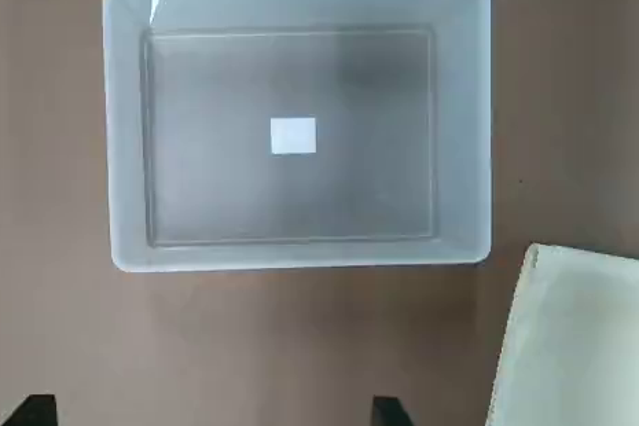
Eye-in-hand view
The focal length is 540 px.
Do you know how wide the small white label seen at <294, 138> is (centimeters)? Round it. Maybe 5 centimeters.
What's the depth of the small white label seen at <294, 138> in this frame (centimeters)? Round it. 55 centimeters from the camera.
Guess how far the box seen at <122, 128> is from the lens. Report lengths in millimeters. Maybe 471 millimeters.
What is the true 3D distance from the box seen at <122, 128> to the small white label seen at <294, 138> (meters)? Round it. ~0.18 meters
